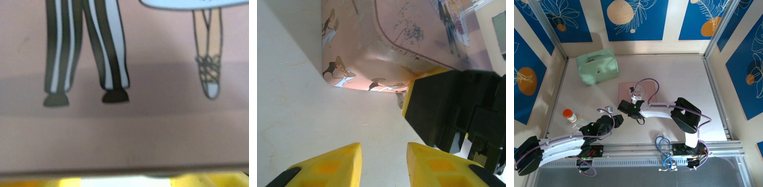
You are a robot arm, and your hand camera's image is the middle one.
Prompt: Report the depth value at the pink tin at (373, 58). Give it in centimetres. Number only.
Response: 10.2

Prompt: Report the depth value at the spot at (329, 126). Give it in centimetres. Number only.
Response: 13.8

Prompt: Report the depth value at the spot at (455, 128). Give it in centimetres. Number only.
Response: 10.5

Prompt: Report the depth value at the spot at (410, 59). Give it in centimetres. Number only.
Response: 10.9

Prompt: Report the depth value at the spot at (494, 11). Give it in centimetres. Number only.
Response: 67.5

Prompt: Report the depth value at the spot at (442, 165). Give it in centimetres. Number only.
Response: 7.1

